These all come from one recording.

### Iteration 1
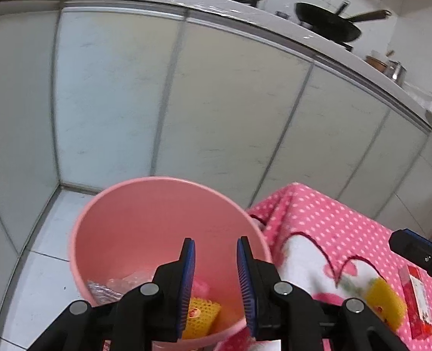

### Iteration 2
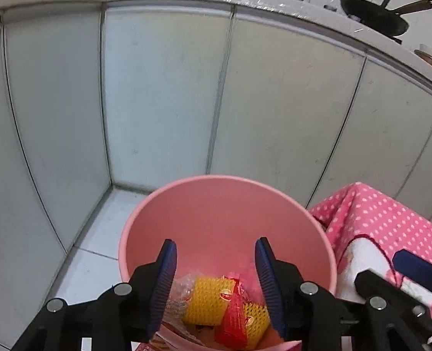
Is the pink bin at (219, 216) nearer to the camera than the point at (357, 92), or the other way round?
The pink bin at (219, 216).
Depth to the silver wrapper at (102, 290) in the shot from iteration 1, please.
0.219 m.
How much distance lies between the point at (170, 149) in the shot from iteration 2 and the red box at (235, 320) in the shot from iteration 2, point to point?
0.623 m.
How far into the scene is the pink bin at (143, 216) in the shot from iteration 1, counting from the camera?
0.325 m.
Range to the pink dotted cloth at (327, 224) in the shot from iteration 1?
0.347 m.
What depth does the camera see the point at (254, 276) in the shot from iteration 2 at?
0.367 m.
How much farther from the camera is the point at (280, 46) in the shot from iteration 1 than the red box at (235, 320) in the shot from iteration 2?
0.335 m.
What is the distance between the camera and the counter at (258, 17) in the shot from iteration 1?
0.531 m.
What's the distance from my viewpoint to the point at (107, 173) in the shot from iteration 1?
0.803 m.
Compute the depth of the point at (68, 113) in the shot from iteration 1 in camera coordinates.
0.650 m.
